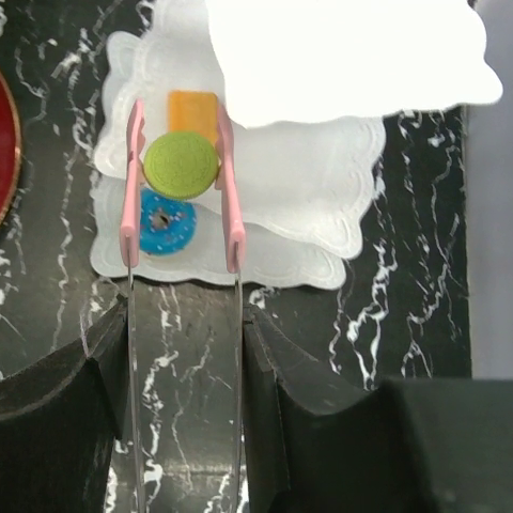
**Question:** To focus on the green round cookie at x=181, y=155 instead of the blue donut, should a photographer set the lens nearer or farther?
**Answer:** nearer

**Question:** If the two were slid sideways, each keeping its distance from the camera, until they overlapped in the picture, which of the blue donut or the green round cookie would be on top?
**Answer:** the green round cookie

